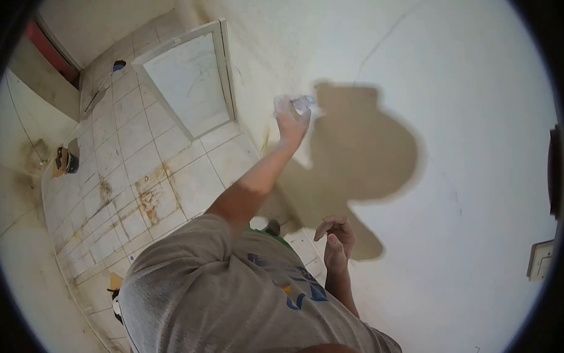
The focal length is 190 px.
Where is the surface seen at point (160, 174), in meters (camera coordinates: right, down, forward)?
(-0.974, -0.013, 1.287)

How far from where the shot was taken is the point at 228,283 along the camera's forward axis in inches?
8.21

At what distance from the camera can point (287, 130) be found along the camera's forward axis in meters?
0.446

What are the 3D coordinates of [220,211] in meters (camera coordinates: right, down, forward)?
(-0.135, 0.078, 0.393)

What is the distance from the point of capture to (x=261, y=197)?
431mm

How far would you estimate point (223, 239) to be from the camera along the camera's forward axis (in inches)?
12.17

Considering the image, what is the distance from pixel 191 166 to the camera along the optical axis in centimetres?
135.3

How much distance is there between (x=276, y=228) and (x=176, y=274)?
3.981ft

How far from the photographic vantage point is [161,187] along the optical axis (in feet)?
4.184

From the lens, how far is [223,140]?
56.57 inches

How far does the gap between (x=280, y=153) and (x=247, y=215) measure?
0.167 meters

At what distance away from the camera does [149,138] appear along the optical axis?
1.323 meters

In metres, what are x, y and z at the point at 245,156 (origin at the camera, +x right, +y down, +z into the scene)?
(-0.283, -0.152, 1.445)

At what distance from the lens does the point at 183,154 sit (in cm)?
135.7

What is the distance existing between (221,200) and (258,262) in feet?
0.512
